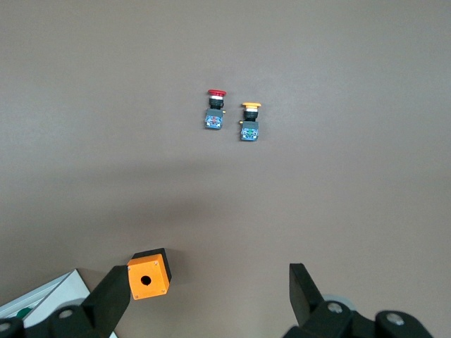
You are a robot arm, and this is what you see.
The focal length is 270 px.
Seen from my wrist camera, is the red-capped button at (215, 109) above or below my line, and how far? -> Up 13.7 cm
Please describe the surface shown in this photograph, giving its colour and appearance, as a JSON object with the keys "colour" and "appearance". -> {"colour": "grey", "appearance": "plain and mostly smooth"}
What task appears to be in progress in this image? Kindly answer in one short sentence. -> A gripper appears to be positioned near two small components, possibly to pick one up, although it is not holding either of them.
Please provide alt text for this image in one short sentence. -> Two small components, one with a red top and one with a yellow top, lie on a plain grey surface above dark gripper parts.
